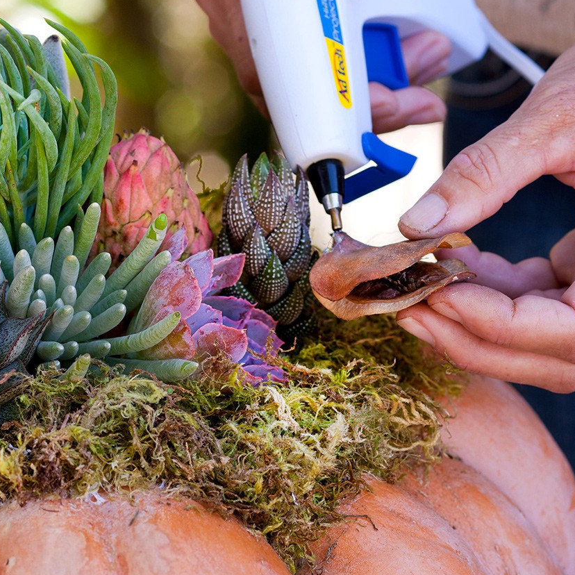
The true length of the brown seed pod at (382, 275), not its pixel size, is 5 cm.
